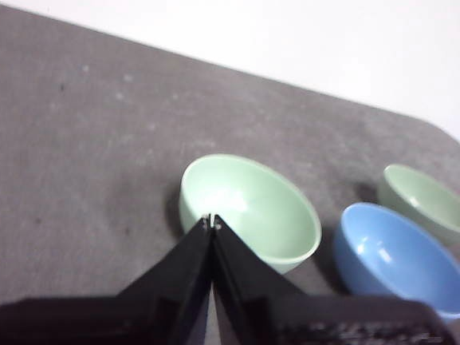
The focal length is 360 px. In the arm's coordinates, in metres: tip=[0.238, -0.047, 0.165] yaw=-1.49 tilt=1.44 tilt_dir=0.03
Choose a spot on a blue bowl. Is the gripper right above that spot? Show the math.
Blue bowl: at (384, 255)
Where the gripper would land: below the picture
Offset right in the picture ≈ 0.261 m
Offset up in the picture ≈ 0.208 m
Picture right, in the arm's axes = (cos(yaw), sin(yaw)) = (cos(-1.49), sin(-1.49)) = (0.081, -0.997)
Picture up, in the arm's axes = (-sin(yaw), cos(yaw)) = (0.997, 0.081)
Move = offset right × picture right + offset up × picture up = 0.261 × (0.081, -0.997) + 0.208 × (0.997, 0.081) = (0.229, -0.243) m
Target = tip + move = (0.238, -0.047) + (0.229, -0.243) = (0.467, -0.290) m
Length of the move = √(0.229² + (-0.243)²) = 0.334 m
Lined up (within 0.02 m)? 0.334 ≥ 0.02, so no
